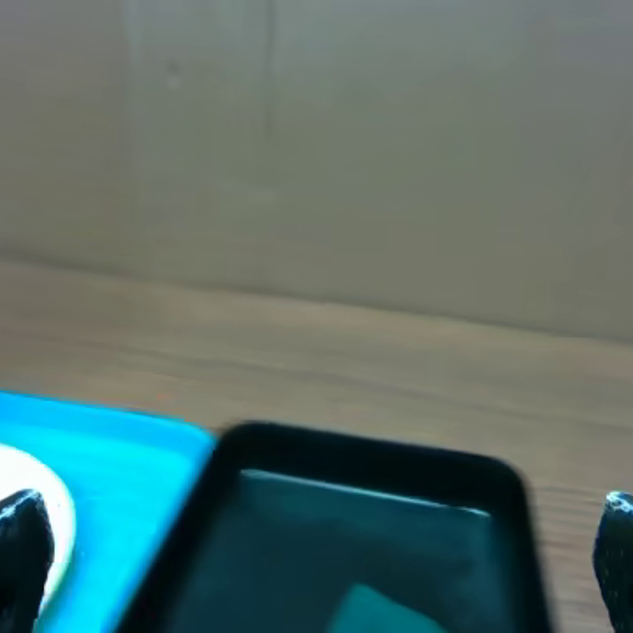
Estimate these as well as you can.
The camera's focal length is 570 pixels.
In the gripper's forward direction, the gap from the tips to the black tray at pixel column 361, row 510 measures 199 millimetres.
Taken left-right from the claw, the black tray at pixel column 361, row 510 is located 24 millimetres to the right.
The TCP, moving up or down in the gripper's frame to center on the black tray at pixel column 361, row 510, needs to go 186 millimetres down.
